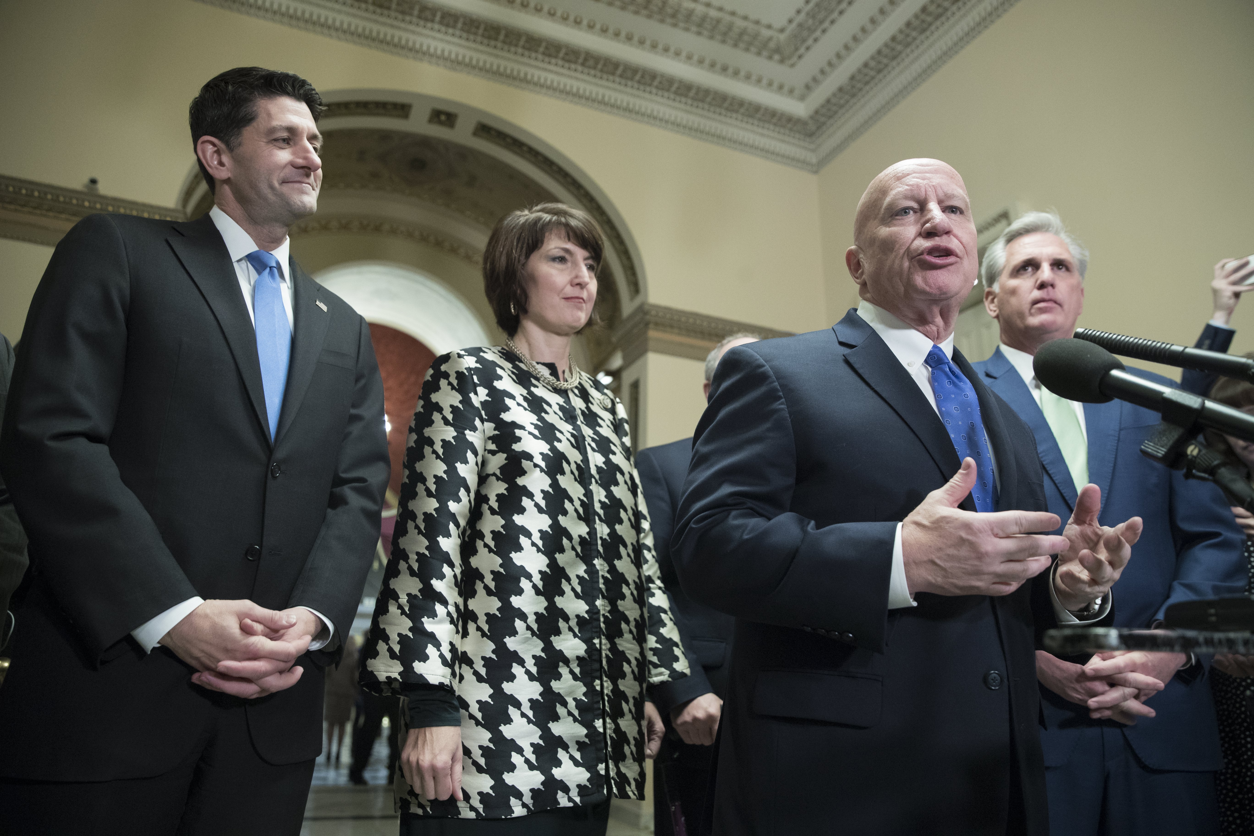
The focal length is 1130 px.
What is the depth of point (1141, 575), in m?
1.928
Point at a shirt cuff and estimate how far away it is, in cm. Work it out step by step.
Position in the image: (898, 577)
Endpoints: (897, 524), (900, 608)
Apparent span = sqrt((900 - 897)^2 + (608 - 524)^2) = 84 px
Physical span: about 10.1 cm
Depth = focal length * physical span / apparent span = 1130 * 10.1 / 84 = 135.9 cm
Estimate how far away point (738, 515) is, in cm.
143.1
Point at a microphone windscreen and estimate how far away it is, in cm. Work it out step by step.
Position in the image: (1075, 369)
Endpoints: (1033, 360), (1121, 369)
Apparent span = sqrt((1121 - 1033)^2 + (369 - 360)^2) = 88 px
Physical span: about 10.1 cm
Depth = focal length * physical span / apparent span = 1130 * 10.1 / 88 = 129.7 cm
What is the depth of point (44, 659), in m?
1.479
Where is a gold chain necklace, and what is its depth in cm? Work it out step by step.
Position in the image: (544, 374)
Endpoints: (505, 346), (578, 384)
Apparent span = sqrt((578 - 505)^2 + (384 - 346)^2) = 82 px
Physical span: about 14.6 cm
Depth = focal length * physical span / apparent span = 1130 * 14.6 / 82 = 201.2 cm
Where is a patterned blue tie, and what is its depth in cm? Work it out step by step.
Position in the image: (271, 332)
Endpoints: (263, 250), (273, 438)
Apparent span = sqrt((273 - 263)^2 + (438 - 250)^2) = 188 px
Physical span: about 29.7 cm
Depth = focal length * physical span / apparent span = 1130 * 29.7 / 188 = 178.5 cm
